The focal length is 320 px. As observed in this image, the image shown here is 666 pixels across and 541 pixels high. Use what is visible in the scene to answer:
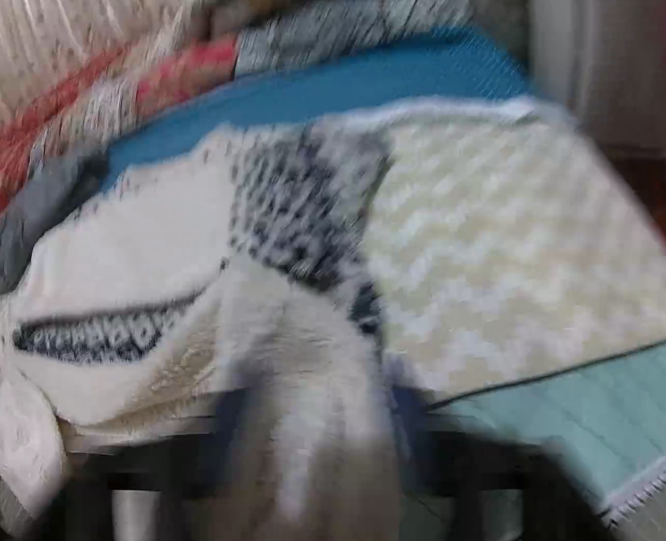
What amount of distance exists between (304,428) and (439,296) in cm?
10.2

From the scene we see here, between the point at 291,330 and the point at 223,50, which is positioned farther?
the point at 223,50

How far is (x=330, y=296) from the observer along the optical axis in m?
0.181

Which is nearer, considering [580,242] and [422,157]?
[580,242]

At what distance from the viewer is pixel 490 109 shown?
1.036 ft

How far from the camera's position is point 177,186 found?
0.889 feet

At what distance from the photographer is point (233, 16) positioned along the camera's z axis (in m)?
0.505

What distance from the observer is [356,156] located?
24.2 centimetres

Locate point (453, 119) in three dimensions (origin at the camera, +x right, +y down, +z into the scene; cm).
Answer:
(13.2, -16.5, 30.5)

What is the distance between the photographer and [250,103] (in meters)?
0.477

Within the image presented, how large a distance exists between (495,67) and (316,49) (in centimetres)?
33.6

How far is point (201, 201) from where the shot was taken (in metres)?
0.247

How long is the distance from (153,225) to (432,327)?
236 millimetres

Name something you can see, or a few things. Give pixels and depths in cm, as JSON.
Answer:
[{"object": "fleece", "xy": [305, 400], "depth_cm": 14.5}]

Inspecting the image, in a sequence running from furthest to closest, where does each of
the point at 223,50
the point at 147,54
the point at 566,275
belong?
the point at 147,54 → the point at 223,50 → the point at 566,275

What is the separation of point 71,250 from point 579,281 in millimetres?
454

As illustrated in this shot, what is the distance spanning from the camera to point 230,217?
227mm

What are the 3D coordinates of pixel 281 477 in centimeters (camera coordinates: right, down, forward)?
(-2.2, 9.1, 11.9)
